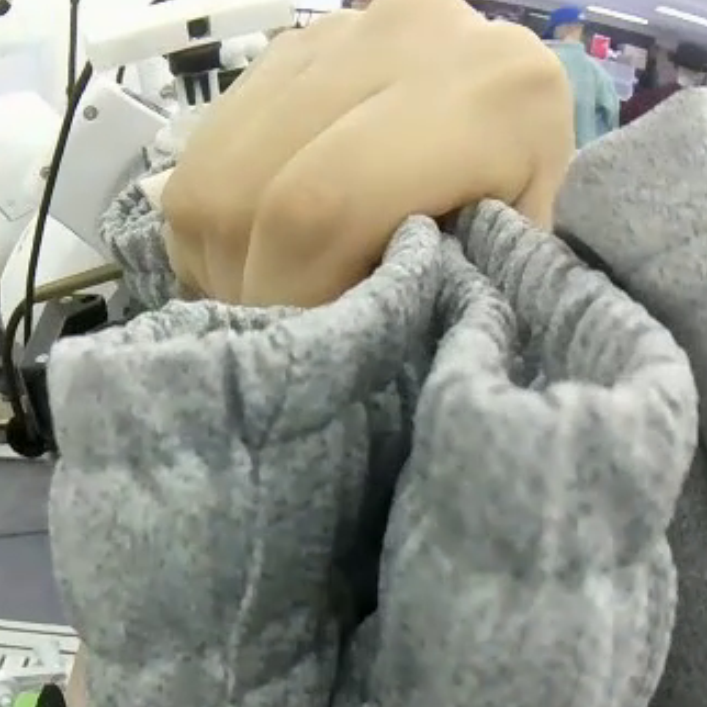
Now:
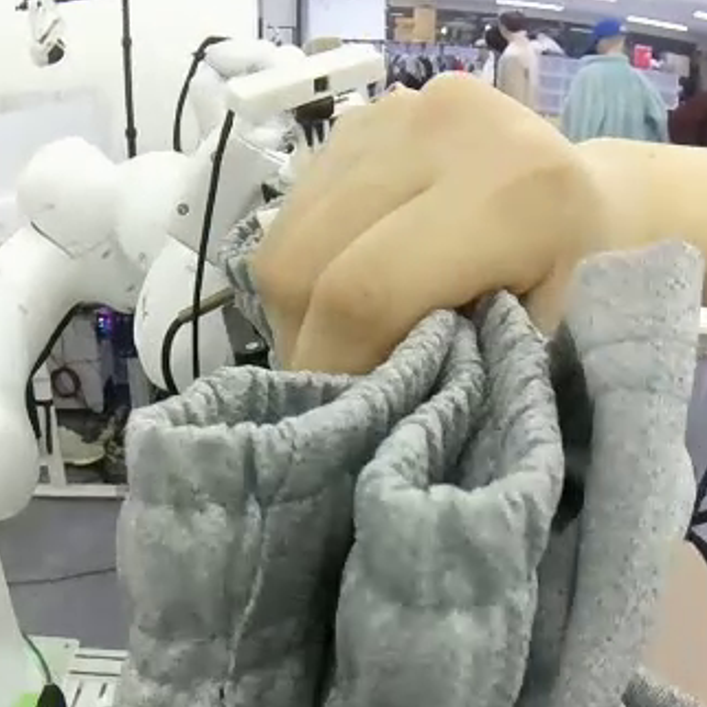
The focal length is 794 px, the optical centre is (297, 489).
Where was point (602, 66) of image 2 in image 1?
[557, 53]
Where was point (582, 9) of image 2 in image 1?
out of view
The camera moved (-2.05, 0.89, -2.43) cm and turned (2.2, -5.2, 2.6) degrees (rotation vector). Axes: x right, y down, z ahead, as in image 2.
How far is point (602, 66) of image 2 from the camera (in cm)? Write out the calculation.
In image 1: (557, 53)
Lens distortion: too large to triangulate
Estimated depth ≈ 310.9 cm
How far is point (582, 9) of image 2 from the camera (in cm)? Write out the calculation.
In image 1: out of view, so can't triangulate
Estimated depth ≈ 513.6 cm
